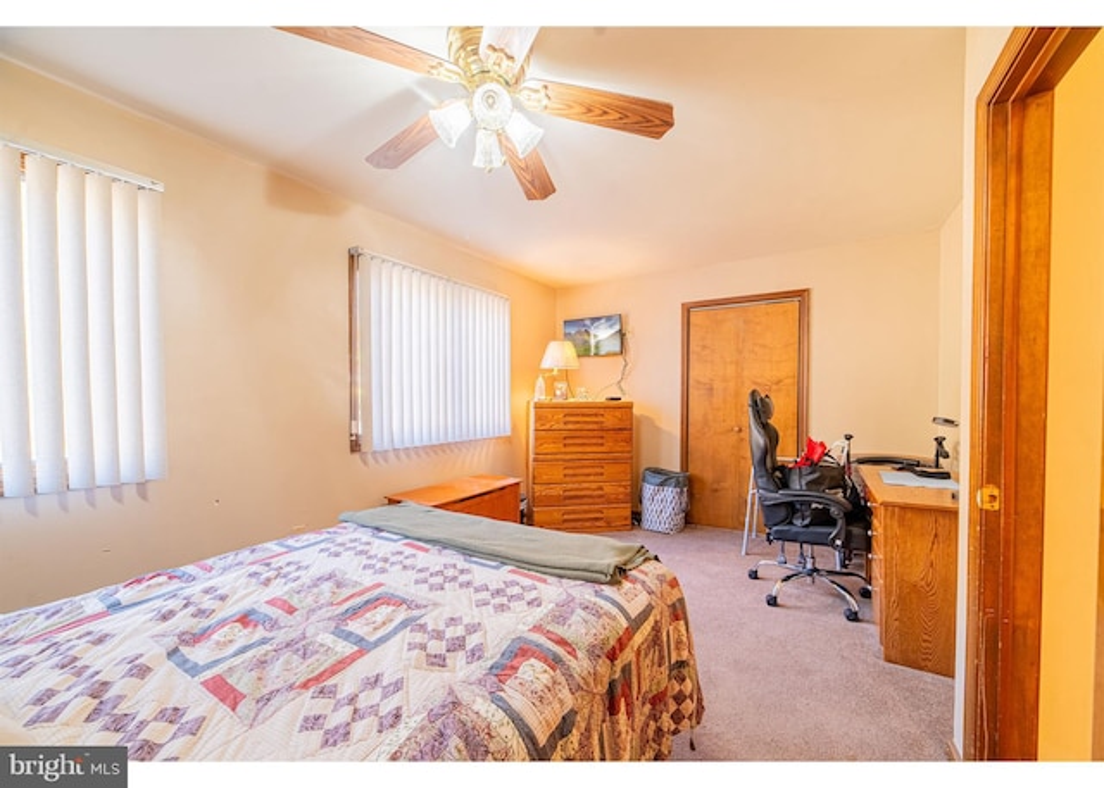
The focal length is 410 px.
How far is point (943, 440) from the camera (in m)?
2.434
